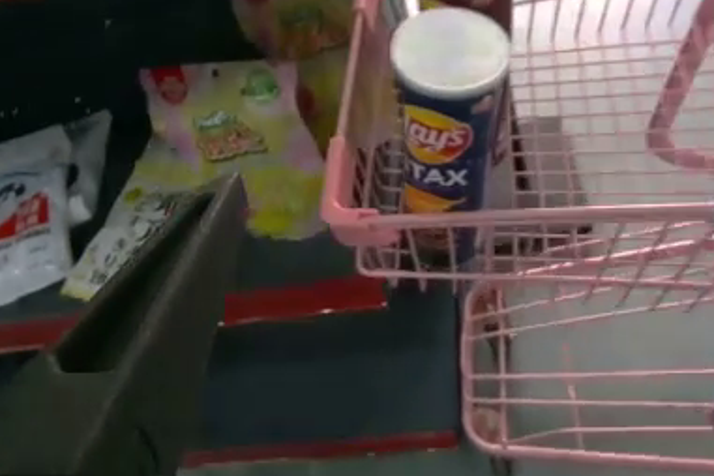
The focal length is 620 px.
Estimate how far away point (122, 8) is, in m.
0.70
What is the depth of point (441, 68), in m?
0.34
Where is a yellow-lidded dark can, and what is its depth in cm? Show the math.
Position in the image: (448, 47)
Opposite edges: (403, 110), (497, 110)
Apparent size = 497 - 403 = 94 px
True size ≈ 5.4 cm
Depth = focal length * true size / apparent size = 620 * 5.4 / 94 = 35.6 cm
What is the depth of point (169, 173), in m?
0.75
